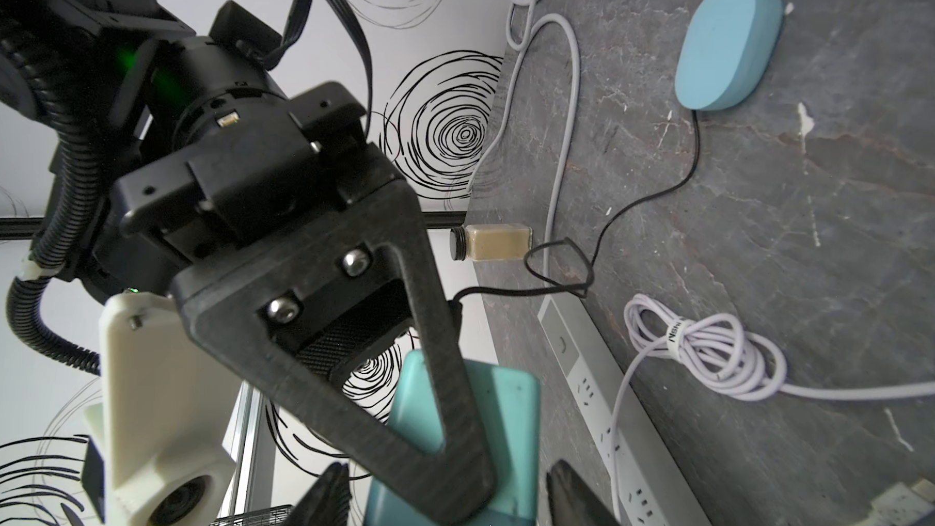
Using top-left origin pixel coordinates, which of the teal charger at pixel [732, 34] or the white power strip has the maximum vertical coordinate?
the white power strip

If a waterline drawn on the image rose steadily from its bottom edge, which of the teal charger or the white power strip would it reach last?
the teal charger

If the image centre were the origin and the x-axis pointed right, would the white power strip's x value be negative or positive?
positive

